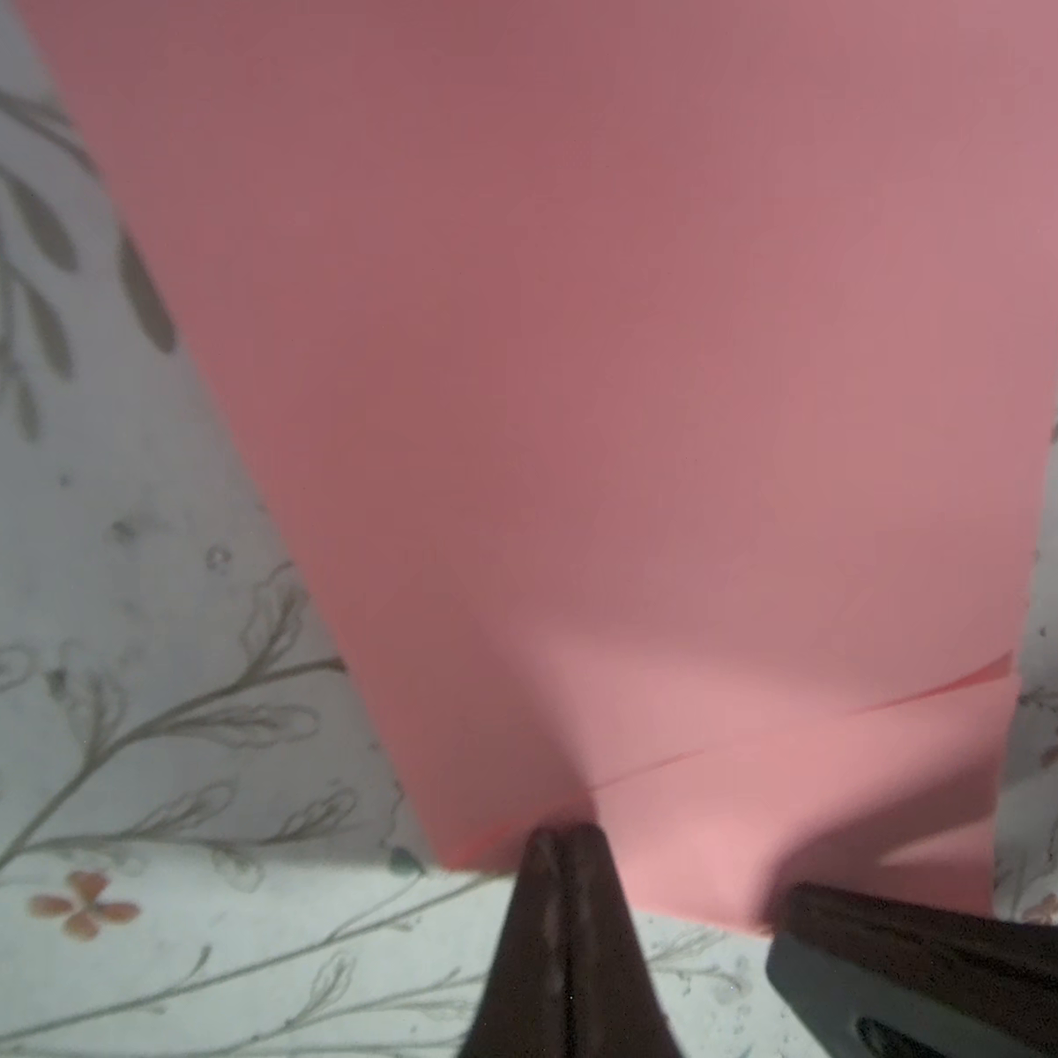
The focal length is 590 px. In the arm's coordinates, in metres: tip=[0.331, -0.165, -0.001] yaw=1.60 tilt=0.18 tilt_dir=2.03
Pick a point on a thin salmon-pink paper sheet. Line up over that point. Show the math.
Thin salmon-pink paper sheet: pixel (611, 409)
Where the gripper would land: (563, 852)
Offset right in the picture ≈ 0.006 m
Offset up in the picture ≈ 0.068 m
Picture right, in the arm's axes = (cos(yaw), sin(yaw)) = (cos(1.60), sin(1.60)) = (-0.029, 1.000)
Picture up, in the arm's axes = (-sin(yaw), cos(yaw)) = (-1.000, -0.029)
Move = offset right * picture right + offset up * picture up = 0.006 * (-0.029, 1.000) + 0.068 * (-1.000, -0.029) = (-0.068, 0.004) m
Target = tip + move = (0.331, -0.165) + (-0.068, 0.004) = (0.263, -0.161) m
Distance to move = sqrt((-0.068)^2 + 0.004^2) = 0.068 m
Lined up before the move (within 0.02 m)? 0.068 >= 0.02, so no
